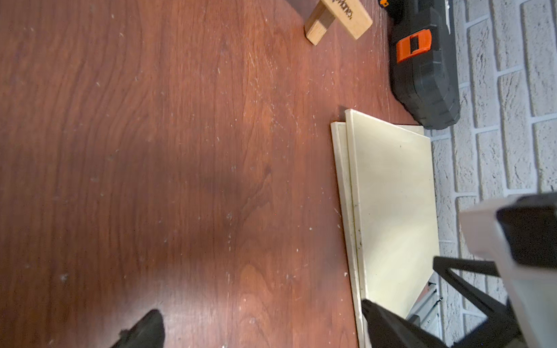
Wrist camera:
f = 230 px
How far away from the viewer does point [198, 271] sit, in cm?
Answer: roughly 13.8 cm
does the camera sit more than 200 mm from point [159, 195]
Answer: no
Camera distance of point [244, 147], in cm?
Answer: roughly 17.6 cm
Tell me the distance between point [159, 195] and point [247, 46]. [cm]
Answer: roughly 13.2 cm
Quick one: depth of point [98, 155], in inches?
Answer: roughly 4.3 in
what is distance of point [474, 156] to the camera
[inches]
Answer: roughly 22.9 in
